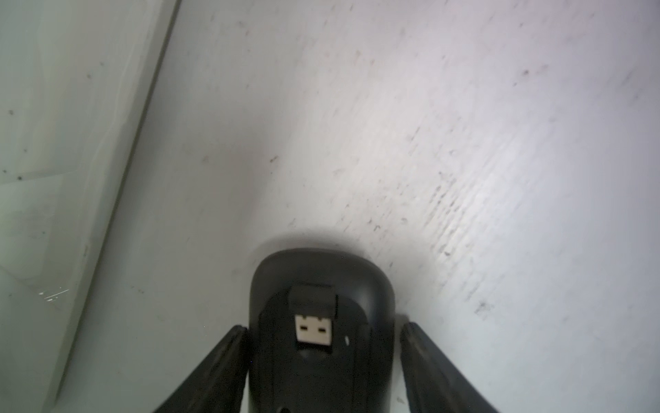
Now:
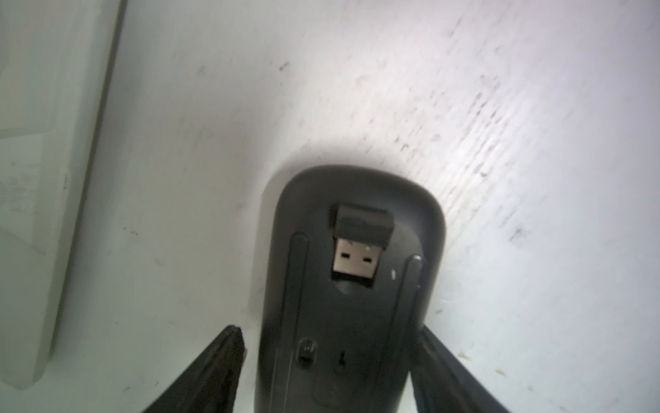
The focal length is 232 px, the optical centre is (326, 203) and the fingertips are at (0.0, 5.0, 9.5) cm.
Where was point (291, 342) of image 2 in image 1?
[270, 410]
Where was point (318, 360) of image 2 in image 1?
out of view
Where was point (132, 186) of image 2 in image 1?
[141, 251]
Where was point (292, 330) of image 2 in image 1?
[270, 399]
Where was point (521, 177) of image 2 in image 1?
[481, 258]
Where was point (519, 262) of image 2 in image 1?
[485, 333]
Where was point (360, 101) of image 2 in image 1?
[337, 188]
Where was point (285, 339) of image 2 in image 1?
[265, 407]
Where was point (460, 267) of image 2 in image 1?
[432, 335]
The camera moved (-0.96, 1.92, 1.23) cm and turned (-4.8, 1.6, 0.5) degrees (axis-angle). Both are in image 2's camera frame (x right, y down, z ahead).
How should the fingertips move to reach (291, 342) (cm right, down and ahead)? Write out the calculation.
Match in image 1: (270, 410)
Lens distortion: small, but non-square pixels can throw off triangulation
Depth ≈ 7.6 cm
Right of the camera ≈ -1.1 cm
Down from the camera ≈ 4.3 cm
From the fingertips = (right, down, depth) − fingertips = (-1.1, 4.3, 7.6) − (0.0, 5.0, 9.5) = (-1.1, -0.7, -1.9) cm
Between the fingers? maybe
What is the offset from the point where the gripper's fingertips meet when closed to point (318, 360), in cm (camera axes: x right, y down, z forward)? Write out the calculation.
Match in image 1: out of view, so can't triangulate
Depth ≈ 7.6 cm
Right of the camera ≈ -0.2 cm
Down from the camera ≈ 4.8 cm
From the fingertips = (right, down, depth) − fingertips = (-0.2, 4.8, 7.6) − (0.0, 5.0, 9.5) = (-0.2, -0.2, -1.9) cm
Between the fingers? maybe
